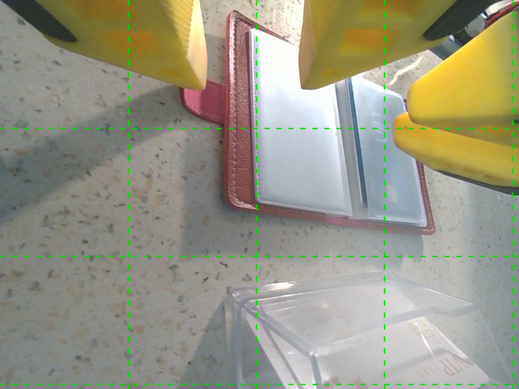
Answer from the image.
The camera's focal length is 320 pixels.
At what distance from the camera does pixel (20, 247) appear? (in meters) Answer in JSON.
{"answer_m": 0.094}
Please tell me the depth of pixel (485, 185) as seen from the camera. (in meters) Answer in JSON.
{"answer_m": 0.164}
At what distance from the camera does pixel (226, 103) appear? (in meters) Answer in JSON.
{"answer_m": 0.143}
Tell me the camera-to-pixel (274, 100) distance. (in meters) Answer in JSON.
{"answer_m": 0.158}
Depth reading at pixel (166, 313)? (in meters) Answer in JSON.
{"answer_m": 0.111}
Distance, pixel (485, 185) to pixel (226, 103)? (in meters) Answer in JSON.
{"answer_m": 0.139}
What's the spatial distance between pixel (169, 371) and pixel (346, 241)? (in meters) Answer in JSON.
{"answer_m": 0.107}
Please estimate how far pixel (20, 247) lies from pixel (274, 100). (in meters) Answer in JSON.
{"answer_m": 0.120}
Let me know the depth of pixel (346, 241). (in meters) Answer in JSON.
{"answer_m": 0.172}
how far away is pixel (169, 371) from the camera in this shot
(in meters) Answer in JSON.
{"answer_m": 0.107}
